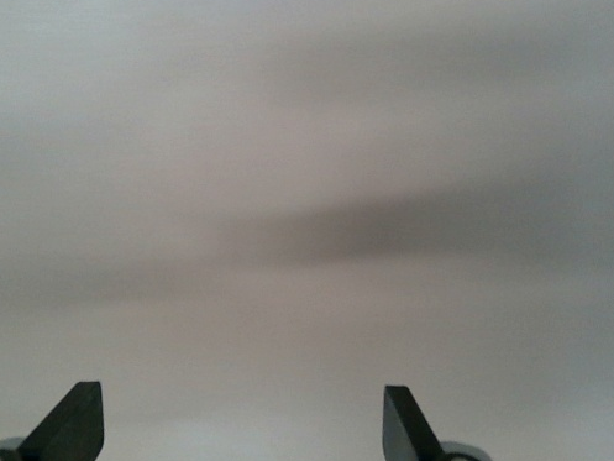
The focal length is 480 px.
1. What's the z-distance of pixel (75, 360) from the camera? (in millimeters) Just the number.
333
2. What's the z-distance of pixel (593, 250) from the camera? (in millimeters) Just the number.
296
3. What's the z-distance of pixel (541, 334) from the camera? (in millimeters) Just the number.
322
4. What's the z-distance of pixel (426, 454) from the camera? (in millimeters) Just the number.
116
